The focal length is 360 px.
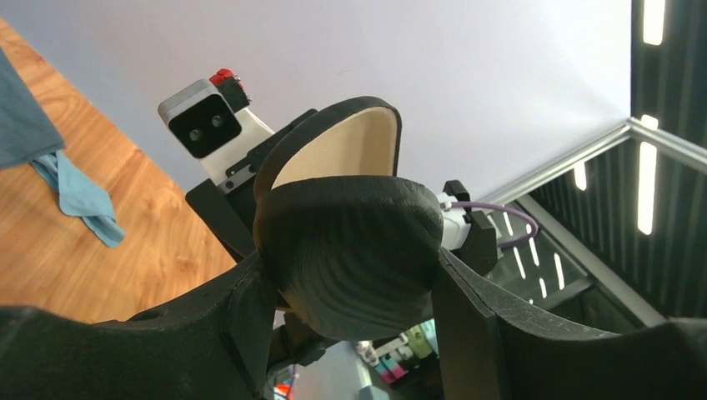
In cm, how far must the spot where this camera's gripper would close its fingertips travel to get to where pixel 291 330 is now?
43.8

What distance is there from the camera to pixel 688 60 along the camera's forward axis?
2285 millimetres

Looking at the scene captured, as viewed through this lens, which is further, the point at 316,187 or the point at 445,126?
the point at 445,126

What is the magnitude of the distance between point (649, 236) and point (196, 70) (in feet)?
13.675

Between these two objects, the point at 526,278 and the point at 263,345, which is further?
the point at 526,278

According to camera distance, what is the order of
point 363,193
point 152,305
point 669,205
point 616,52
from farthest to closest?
1. point 669,205
2. point 616,52
3. point 152,305
4. point 363,193

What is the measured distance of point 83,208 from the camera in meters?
0.406

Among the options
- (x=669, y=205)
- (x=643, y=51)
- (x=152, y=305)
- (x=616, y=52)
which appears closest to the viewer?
(x=152, y=305)

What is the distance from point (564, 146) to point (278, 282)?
937 millimetres

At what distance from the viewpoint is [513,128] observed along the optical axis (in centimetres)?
81.3

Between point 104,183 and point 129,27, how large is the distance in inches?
9.99

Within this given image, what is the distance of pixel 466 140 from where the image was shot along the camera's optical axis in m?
0.804

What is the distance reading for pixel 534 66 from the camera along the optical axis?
0.733m

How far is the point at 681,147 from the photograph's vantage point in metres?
0.771

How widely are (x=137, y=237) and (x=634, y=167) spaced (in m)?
3.886

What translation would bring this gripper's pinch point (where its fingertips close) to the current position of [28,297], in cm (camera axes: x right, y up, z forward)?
(-29.2, -6.5, 16.5)

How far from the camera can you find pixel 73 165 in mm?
418

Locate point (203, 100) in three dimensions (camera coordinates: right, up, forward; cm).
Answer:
(-10.3, 6.8, 23.5)

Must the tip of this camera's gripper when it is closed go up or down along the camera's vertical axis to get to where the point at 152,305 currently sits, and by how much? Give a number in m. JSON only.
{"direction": "down", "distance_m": 0.107}

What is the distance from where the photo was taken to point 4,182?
34.8cm

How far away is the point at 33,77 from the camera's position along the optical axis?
0.450 m

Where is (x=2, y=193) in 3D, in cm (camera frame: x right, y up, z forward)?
(-34.2, 0.9, 34.1)

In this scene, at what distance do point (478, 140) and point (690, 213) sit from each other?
10.556 ft

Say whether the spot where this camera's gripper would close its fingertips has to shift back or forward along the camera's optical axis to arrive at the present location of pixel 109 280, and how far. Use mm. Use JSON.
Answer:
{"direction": "forward", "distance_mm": 252}

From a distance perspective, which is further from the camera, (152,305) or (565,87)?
(565,87)

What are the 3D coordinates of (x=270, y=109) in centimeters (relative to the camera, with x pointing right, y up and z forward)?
(-16.6, 17.4, 66.8)

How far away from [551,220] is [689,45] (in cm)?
267.6
